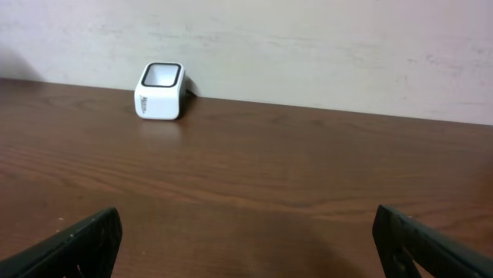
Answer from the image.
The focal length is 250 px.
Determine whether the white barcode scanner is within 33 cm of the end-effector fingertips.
No.
